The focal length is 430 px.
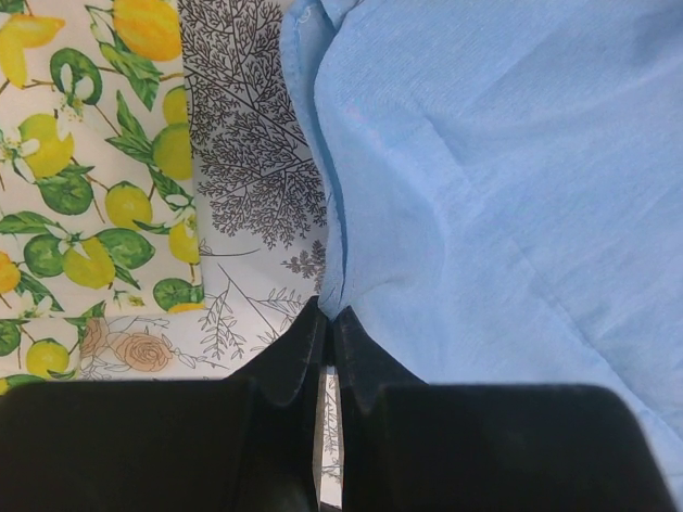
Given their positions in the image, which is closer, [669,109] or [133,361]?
[669,109]

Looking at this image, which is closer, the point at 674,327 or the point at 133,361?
the point at 133,361

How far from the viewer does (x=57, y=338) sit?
0.652 feet

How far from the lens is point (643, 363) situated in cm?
26.6

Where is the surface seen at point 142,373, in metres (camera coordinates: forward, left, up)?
(0.234, 0.111, -0.066)

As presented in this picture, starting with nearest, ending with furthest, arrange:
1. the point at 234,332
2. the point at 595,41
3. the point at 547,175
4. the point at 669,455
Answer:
the point at 595,41 → the point at 547,175 → the point at 234,332 → the point at 669,455

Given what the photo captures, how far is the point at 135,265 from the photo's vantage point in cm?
19.2

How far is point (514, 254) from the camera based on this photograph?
0.738ft

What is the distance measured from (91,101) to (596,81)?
0.21 metres

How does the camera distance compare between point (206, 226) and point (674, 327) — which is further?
point (674, 327)

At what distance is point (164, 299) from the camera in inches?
8.05

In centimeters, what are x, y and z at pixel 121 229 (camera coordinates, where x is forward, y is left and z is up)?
(18.2, 9.6, 1.2)

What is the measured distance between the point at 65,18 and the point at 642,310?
30.9cm

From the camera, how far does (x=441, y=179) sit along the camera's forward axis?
0.20 metres

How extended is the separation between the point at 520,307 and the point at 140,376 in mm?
216

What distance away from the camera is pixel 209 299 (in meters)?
0.22

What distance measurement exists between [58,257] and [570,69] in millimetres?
237

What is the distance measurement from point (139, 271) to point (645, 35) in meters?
0.24

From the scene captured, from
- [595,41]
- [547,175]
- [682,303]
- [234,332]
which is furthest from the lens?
[682,303]

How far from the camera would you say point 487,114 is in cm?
18.5

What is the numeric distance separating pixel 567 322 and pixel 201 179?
0.21m

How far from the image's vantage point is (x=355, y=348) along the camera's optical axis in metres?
0.10

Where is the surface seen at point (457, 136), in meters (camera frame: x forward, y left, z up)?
(0.190, -0.052, 0.053)
